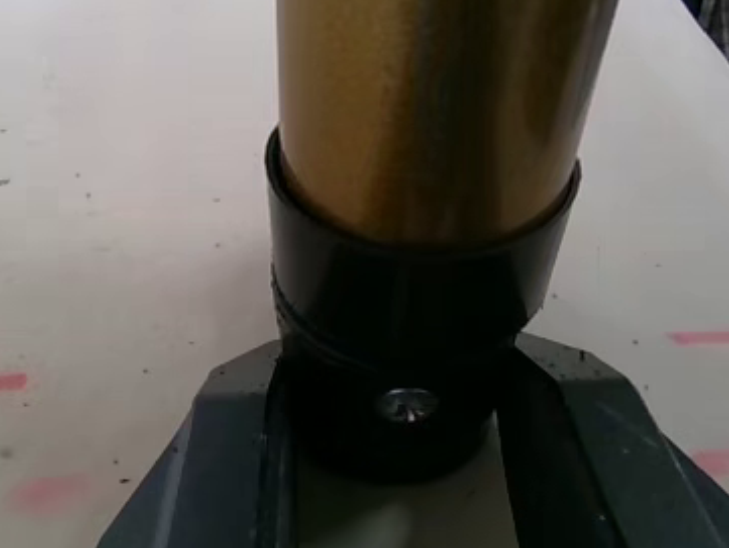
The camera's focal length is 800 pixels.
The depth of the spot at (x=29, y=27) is 162 millimetres.
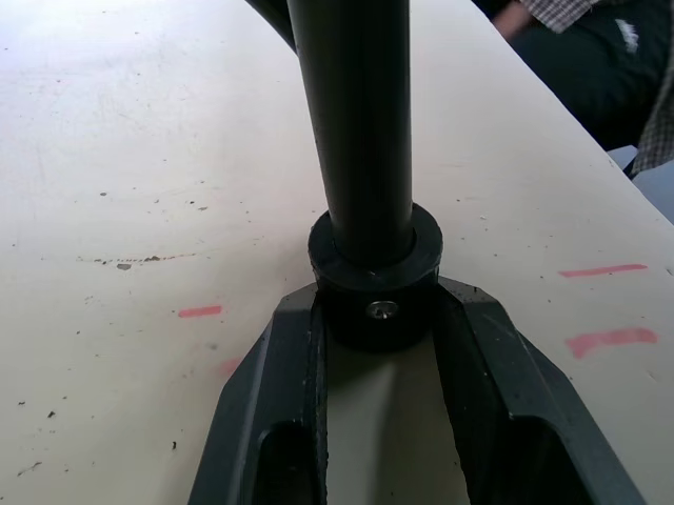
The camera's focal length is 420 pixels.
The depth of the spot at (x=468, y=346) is 70 millimetres.
